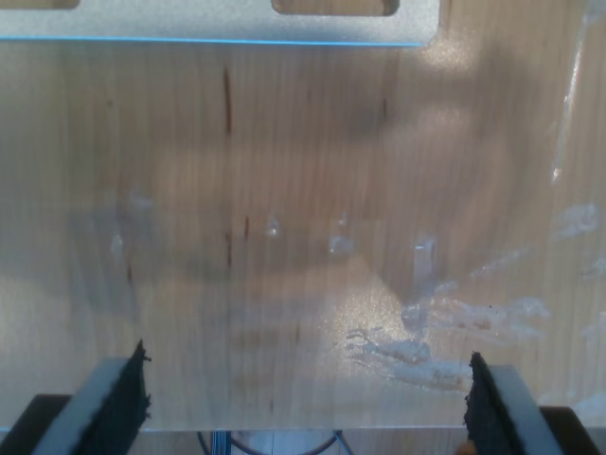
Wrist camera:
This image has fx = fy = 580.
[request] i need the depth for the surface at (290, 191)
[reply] 18.4 centimeters
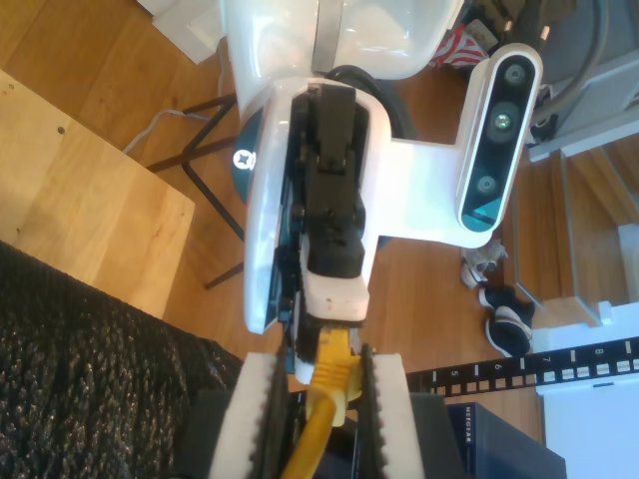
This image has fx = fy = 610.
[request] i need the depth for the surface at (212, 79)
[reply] 207.5 centimeters
